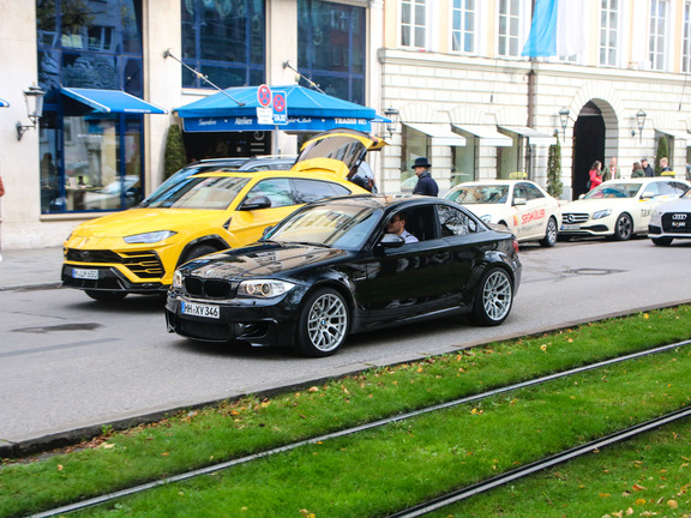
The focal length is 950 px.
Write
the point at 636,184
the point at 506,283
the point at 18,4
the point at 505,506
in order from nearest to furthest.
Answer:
1. the point at 505,506
2. the point at 506,283
3. the point at 18,4
4. the point at 636,184

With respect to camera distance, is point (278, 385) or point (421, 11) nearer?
point (278, 385)

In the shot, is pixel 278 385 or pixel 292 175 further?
pixel 292 175

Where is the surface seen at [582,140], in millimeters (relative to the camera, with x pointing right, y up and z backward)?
(9465, 4720, -37855)

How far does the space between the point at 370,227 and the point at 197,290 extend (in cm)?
189

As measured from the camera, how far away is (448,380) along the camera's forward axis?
25.6 feet

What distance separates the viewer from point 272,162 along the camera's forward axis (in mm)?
15378

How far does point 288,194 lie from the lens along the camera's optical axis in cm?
1337

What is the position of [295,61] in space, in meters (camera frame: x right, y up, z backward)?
(-1.37, 5.42, -26.11)

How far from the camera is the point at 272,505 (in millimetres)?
5007

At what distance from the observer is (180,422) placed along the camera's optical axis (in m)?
6.54

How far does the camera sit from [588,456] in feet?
20.1

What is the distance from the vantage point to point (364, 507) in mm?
5027

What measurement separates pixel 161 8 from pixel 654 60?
2363 cm

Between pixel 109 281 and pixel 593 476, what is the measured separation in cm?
740

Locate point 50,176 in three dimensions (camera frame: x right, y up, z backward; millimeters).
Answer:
(-6614, 1846, -21387)

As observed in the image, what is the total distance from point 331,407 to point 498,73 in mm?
27162

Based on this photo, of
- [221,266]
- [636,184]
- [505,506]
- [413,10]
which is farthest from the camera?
[413,10]

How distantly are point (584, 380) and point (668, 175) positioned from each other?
840 inches

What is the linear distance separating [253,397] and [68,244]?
5.82 m

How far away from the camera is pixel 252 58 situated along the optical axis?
25.3 meters

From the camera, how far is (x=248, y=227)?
1260 cm
